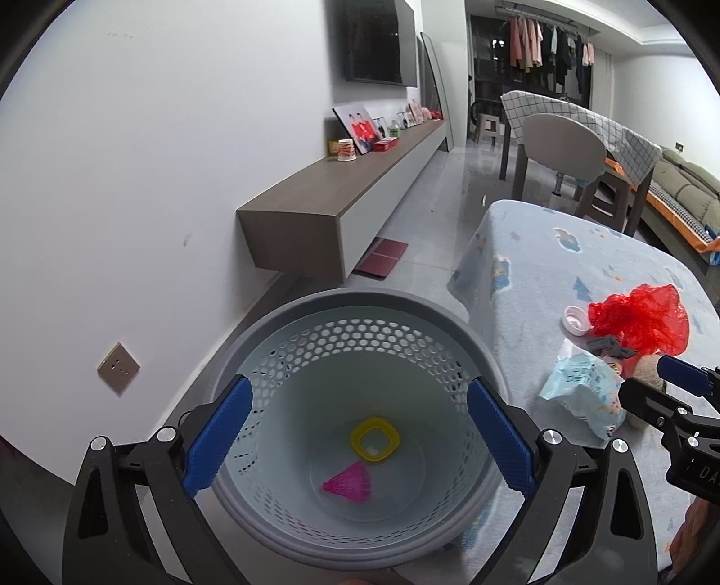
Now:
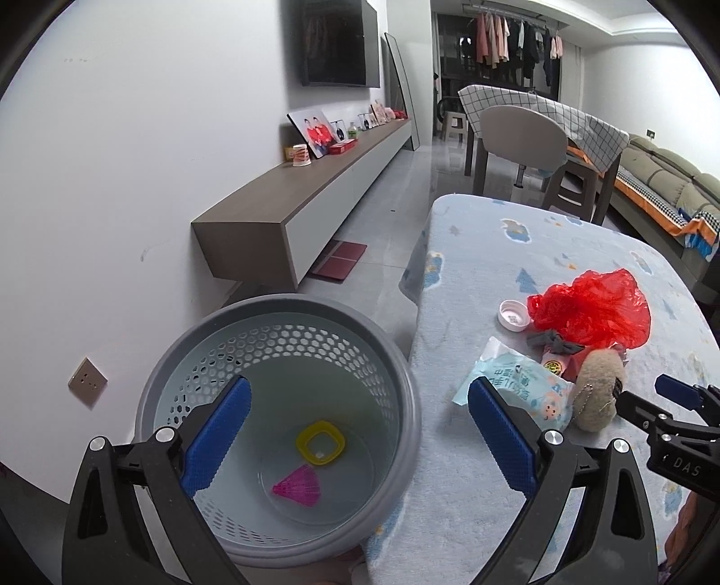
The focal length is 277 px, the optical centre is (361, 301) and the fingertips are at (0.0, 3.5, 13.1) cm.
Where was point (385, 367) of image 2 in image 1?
[475, 363]
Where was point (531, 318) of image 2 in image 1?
[591, 324]
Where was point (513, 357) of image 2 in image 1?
[587, 357]
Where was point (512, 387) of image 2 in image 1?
[589, 383]
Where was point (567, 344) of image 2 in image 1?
[624, 349]
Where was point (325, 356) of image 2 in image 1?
[399, 351]
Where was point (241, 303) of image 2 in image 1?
[317, 296]
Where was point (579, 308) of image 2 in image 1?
[634, 317]
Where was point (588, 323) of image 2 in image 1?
[640, 331]
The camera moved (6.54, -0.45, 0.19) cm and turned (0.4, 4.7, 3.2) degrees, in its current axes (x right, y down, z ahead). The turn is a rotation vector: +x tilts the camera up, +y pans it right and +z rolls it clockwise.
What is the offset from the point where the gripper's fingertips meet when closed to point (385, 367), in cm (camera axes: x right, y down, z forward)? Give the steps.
Same point in image 1: (475, 363)
Lens distortion: too large to triangulate
Depth ~ 23.5 cm
Right of the camera ~ 2.2 cm
Down from the camera ~ 5.8 cm
From the fingertips = (right, down, depth) - fingertips = (2.2, 5.8, 23.5) - (0.0, 3.5, 13.1) = (2.2, 2.3, 10.4) cm
Would closing now pinch that exact spot? no
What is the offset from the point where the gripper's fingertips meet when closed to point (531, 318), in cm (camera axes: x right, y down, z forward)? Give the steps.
Same point in image 1: (591, 324)
Lens distortion: too large to triangulate
Depth ~ 26.5 cm
Right of the camera ~ 18.9 cm
Down from the camera ~ 1.9 cm
From the fingertips = (right, down, depth) - fingertips = (18.9, 1.9, 26.5) - (0.0, 3.5, 13.1) = (18.9, -1.6, 13.4) cm
Would closing now pinch that exact spot? no
